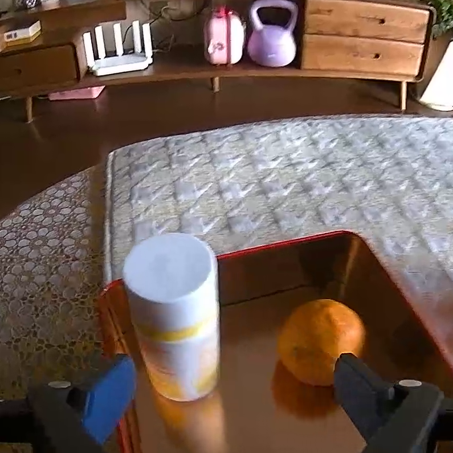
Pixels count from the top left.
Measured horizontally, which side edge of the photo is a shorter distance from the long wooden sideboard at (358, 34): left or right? right
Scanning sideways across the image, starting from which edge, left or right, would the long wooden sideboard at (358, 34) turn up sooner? right
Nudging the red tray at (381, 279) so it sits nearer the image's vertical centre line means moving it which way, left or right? left
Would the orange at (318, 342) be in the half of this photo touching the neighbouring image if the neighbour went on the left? no
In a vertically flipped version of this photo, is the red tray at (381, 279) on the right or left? right
